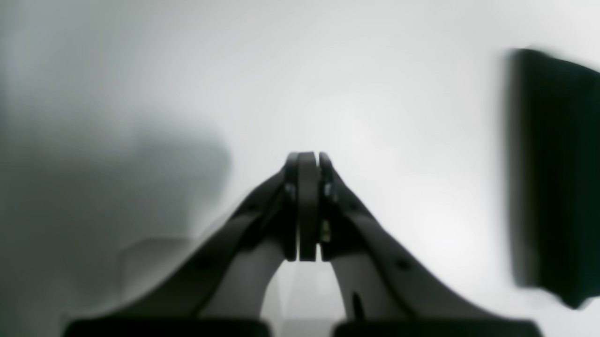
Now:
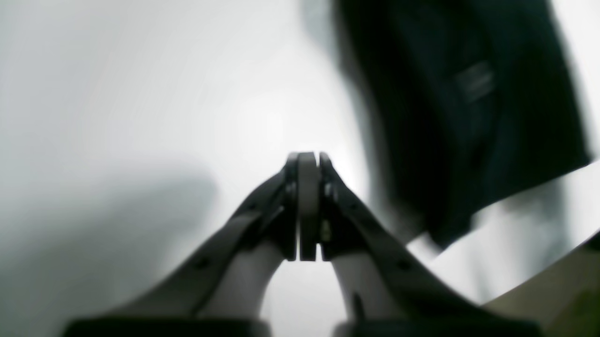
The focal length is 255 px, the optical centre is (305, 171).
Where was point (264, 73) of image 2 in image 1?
[481, 121]
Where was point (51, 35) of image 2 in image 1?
[326, 52]
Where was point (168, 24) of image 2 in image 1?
[413, 60]
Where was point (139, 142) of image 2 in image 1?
[365, 155]
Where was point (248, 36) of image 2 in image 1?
[476, 84]
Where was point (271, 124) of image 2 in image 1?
[474, 170]
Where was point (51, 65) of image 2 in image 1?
[320, 76]
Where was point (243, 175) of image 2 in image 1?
[437, 208]
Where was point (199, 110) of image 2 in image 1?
[417, 141]
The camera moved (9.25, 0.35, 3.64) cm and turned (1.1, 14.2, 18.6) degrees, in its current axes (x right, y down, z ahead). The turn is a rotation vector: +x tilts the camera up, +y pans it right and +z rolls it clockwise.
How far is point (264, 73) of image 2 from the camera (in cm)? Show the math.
Same point in image 1: (481, 121)
Lens distortion: small
Corrected for the turn = (481, 121) rotated by (-1.1, -14.2, -18.6) degrees = (380, 94)
Disparity in x = 380 − 264 = 116 px
Pixels from centre = 380 − 305 = 75 px
Depth = (focal length × move right − pixels from centre × move ahead) / disparity = (255 × 9.25 − 75 × 3.64) / 116 = (2358.75 − 273) / 116 = 2085.75 / 116 = 18.0 cm
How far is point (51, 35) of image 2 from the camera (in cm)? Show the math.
Same point in image 1: (326, 52)
Lens distortion: too large to triangulate
Depth by eye ≈ 14.8 cm
